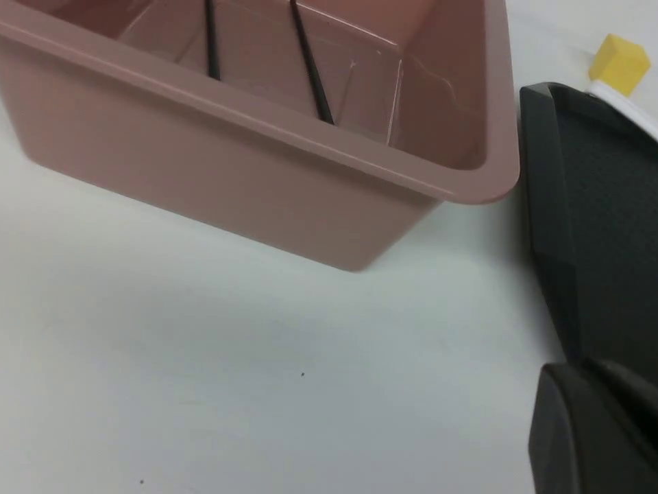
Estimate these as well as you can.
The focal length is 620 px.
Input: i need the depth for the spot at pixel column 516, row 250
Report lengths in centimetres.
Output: 34.7 cm
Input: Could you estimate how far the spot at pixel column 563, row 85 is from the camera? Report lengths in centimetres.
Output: 47.0 cm
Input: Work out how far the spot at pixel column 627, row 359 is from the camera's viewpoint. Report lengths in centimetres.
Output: 31.0 cm
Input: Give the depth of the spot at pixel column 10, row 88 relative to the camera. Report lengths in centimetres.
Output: 22.5 cm
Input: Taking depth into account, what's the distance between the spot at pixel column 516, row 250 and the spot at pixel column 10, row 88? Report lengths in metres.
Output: 0.257 m
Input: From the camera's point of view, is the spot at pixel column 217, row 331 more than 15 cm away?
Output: yes
